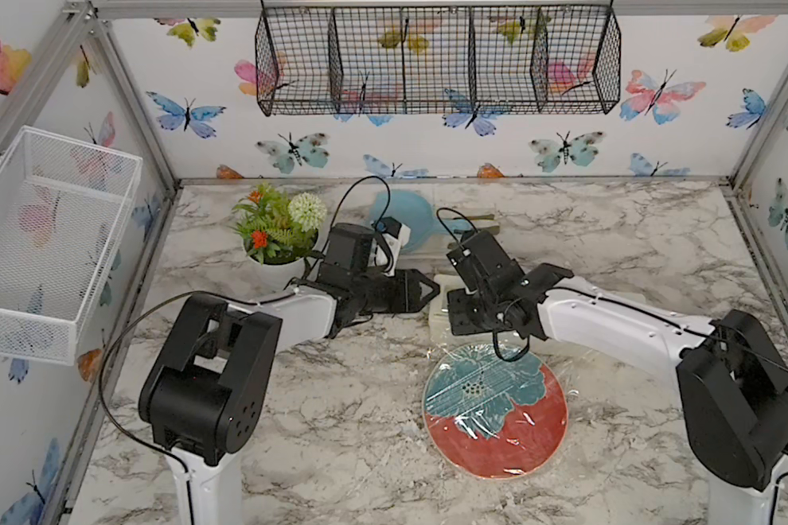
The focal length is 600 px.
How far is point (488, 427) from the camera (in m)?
0.88
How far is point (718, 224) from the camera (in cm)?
116.6
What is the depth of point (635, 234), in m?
1.15
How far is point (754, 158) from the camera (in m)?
1.20
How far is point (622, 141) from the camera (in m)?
1.19
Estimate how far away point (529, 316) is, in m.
0.67
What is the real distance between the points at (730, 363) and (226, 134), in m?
0.97
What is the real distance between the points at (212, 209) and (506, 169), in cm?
60.3
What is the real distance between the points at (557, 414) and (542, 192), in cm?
48.5
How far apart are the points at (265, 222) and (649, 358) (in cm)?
61.2
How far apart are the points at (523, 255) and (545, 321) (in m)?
0.47
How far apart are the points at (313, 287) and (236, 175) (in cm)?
60.5
